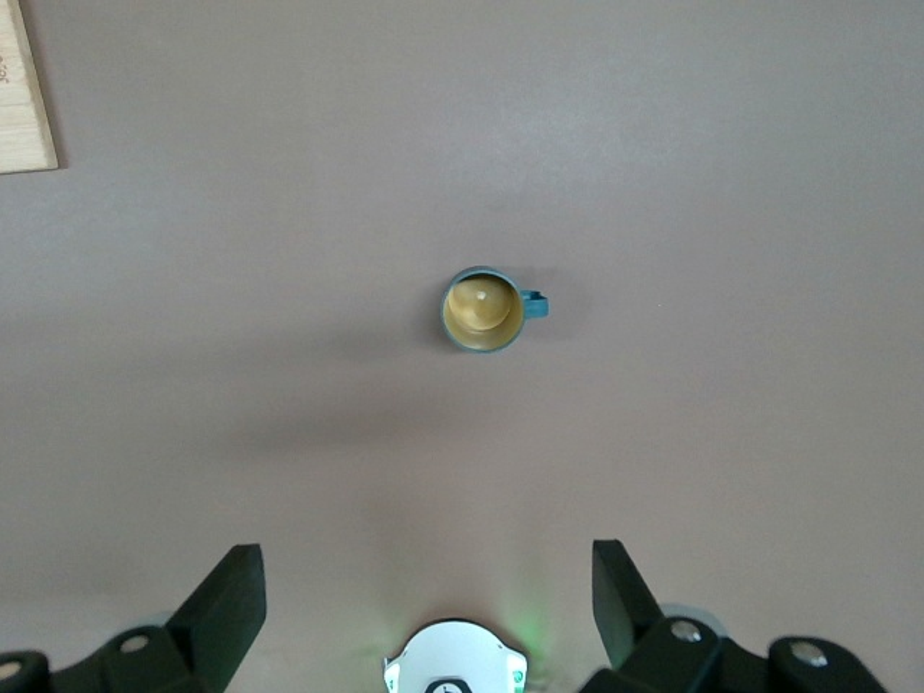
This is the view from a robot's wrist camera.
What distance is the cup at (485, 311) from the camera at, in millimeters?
620 millimeters
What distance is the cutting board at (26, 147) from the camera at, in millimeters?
597 millimeters
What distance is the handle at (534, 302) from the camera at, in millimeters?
599 millimeters
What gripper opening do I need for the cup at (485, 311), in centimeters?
9.4 centimeters
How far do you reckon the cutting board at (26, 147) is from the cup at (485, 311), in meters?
0.526 meters
